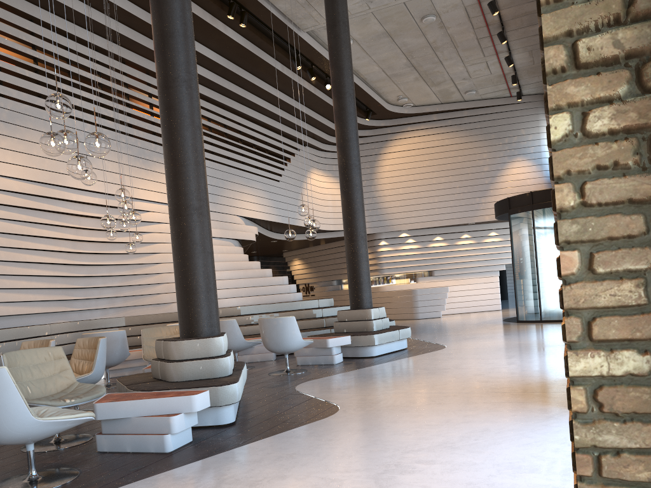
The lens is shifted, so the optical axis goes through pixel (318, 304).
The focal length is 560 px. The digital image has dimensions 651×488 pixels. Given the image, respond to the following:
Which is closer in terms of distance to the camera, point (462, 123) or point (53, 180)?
point (53, 180)

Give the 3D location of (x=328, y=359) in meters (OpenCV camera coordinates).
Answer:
(0.13, 0.78, 7.98)

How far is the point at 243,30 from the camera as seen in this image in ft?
33.7

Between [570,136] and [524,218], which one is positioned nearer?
[570,136]

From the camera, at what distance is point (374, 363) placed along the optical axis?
7.74 m

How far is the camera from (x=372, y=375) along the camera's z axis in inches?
258

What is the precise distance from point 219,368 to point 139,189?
5716 mm

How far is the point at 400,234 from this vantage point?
55.9 ft

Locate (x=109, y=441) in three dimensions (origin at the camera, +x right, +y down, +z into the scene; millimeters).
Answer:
(-1516, 992, 4047)

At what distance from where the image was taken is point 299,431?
419 cm

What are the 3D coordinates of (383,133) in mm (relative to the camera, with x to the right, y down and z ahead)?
(1918, -5087, 16617)

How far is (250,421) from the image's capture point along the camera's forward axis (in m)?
4.69

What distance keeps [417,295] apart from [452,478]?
1444 centimetres

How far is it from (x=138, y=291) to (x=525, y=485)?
8331 millimetres

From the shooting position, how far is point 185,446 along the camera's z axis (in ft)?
13.3

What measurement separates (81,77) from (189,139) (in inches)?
194

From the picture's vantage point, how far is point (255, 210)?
42.7 ft

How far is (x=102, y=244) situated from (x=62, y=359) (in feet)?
15.8

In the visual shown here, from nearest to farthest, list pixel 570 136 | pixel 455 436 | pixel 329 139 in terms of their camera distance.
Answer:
pixel 570 136
pixel 455 436
pixel 329 139

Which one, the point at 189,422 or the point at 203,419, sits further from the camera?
the point at 203,419

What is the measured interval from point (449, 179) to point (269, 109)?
6.06m

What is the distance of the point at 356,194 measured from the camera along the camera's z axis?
29.7 ft

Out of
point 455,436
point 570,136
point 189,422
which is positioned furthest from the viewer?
point 189,422
